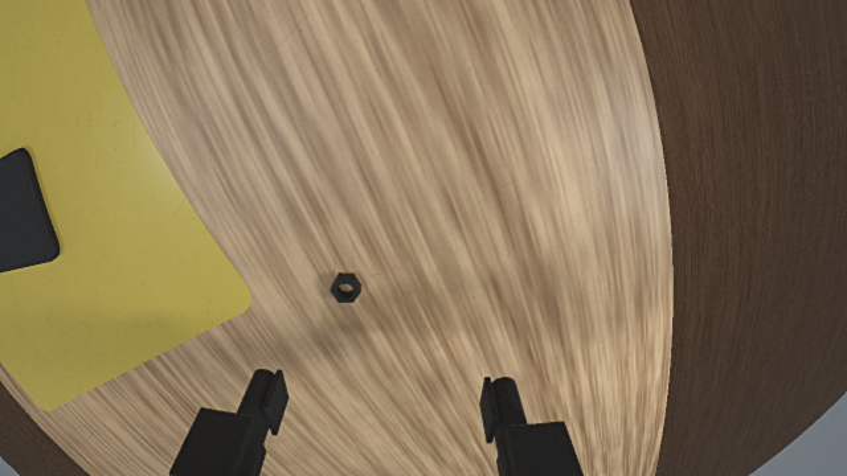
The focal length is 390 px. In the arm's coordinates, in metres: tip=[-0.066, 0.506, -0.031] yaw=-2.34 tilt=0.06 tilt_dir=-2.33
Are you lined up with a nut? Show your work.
Nut: pixel (342, 294)
Spot straight below the gripper: (382, 321)
Gap right in the image ~ -0.019 m
Gap up in the image ~ 0.019 m
Image right, in the arm's axes = (cos(yaw), sin(yaw)) = (cos(-2.34), sin(-2.34)) = (-0.696, -0.718)
Image up, in the arm's axes = (-sin(yaw), cos(yaw)) = (0.718, -0.696)
Move = gap right * image right + gap up * image up = -0.019 * (-0.696, -0.718) + 0.019 * (0.718, -0.696) = (0.027, 0.000) m
New position = tip + move = (-0.066, 0.506) + (0.027, 0.000) = (-0.039, 0.506) m
Distance to move = sqrt(0.027**2 + 0.000**2) = 0.027 m
Lined up (within 0.02 m)? 0.027 >= 0.02, so no
